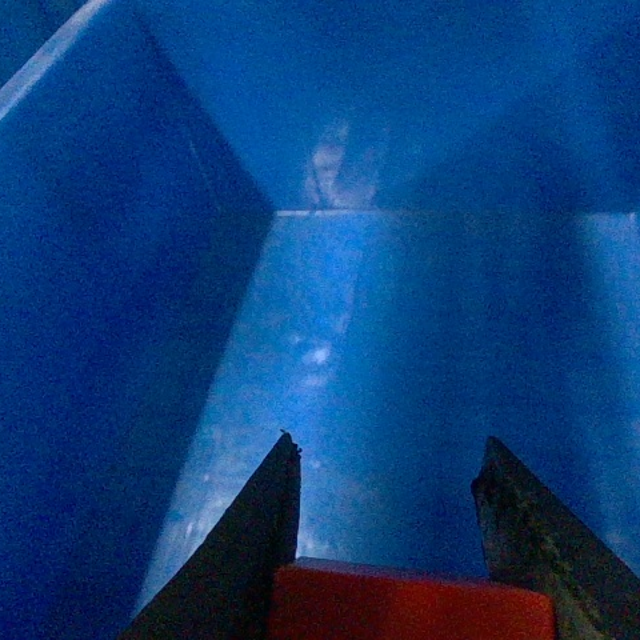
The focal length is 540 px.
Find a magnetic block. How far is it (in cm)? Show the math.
Pixel: (414, 603)
Edge pixels: (274, 601), (551, 601)
Span in the image = 551 - 274 = 277 px
Real span ≈ 3.5 cm
Distance from the camera = focal length × real span / span in the image = 540 × 3.5 / 277 = 6.8 cm
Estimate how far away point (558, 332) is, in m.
0.33
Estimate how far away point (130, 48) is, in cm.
31.8
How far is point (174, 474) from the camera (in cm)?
30.3
